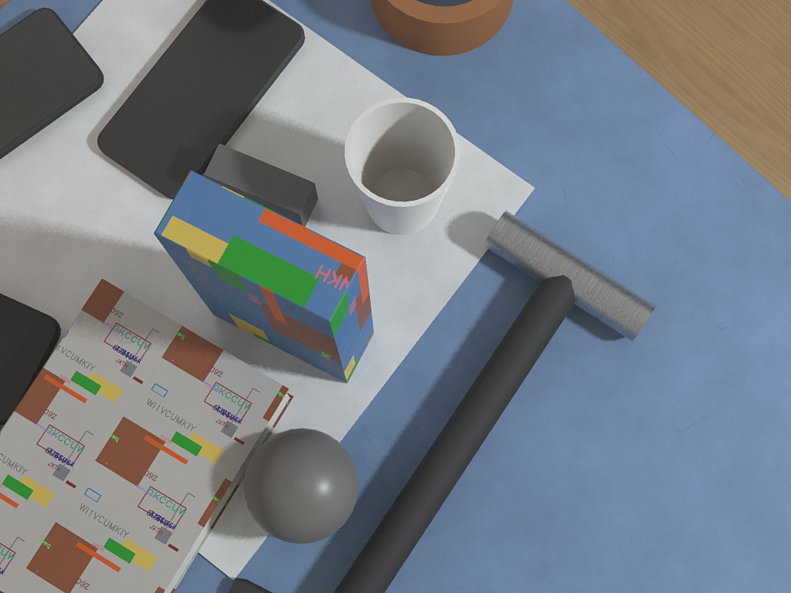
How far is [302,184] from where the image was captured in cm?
72.5

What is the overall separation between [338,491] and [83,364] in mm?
175

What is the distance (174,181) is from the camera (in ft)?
2.46

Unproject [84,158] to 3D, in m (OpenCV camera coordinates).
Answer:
(-0.204, -0.090, 0.764)

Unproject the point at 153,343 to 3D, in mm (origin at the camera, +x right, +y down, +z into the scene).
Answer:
(-146, 29, 702)

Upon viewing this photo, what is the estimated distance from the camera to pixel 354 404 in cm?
72.6

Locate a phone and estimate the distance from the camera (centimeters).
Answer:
[200,91], 76.5 centimeters

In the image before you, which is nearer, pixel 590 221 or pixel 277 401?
pixel 277 401

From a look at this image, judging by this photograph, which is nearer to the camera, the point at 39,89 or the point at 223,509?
the point at 223,509

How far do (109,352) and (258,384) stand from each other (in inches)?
3.63

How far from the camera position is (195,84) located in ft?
2.52

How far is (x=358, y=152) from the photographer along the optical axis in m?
0.69

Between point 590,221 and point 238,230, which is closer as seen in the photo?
point 238,230

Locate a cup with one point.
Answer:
(402, 162)

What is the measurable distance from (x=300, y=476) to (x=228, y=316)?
4.66 inches

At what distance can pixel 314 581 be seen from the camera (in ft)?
2.31

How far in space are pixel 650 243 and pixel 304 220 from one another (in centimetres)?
22.2

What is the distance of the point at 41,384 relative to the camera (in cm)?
69.7

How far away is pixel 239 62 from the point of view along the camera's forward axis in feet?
2.53
